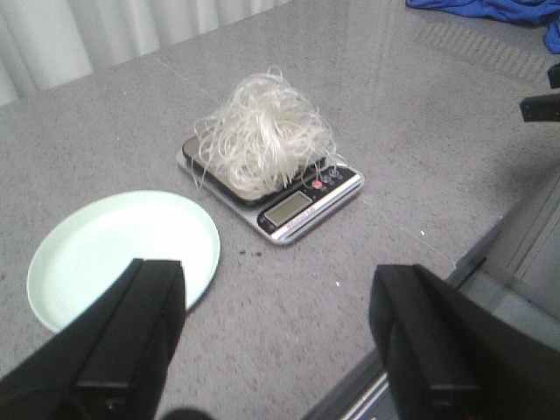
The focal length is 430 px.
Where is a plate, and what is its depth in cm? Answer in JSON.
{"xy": [149, 225], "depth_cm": 47.5}
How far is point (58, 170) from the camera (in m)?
0.553
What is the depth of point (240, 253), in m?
0.453
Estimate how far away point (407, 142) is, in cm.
58.6
